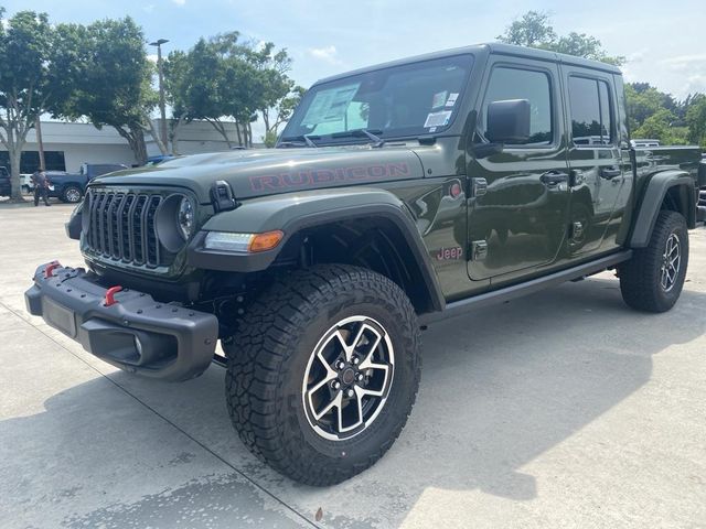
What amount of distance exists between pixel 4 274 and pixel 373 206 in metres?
6.46

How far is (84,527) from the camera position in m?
2.18

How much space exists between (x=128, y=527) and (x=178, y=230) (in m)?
1.19

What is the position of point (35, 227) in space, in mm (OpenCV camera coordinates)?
(-7437, -867, 13117)

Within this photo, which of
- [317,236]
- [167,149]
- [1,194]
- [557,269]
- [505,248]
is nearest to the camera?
[317,236]

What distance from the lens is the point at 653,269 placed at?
4.61m

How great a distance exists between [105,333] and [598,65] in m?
3.91

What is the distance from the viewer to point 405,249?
2758 mm

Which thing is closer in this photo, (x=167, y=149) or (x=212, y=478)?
(x=212, y=478)

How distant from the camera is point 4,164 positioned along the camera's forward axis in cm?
3597

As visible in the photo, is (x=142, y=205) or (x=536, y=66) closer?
(x=142, y=205)

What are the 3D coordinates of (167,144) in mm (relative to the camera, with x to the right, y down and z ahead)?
(-10198, -6566, 30688)

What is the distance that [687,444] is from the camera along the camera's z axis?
8.76 feet

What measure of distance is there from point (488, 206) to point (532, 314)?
2.11 meters

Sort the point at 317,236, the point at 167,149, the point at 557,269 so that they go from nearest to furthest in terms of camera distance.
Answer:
the point at 317,236, the point at 557,269, the point at 167,149

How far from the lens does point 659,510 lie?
218 centimetres

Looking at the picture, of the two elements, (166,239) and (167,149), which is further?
(167,149)

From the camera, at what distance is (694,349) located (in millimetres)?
3938

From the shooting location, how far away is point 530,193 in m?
3.41

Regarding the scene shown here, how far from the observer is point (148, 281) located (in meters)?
2.51

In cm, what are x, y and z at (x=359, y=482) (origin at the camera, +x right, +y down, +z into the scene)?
(3, 95, 244)

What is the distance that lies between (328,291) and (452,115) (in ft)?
4.50

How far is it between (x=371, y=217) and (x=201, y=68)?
92.9 feet
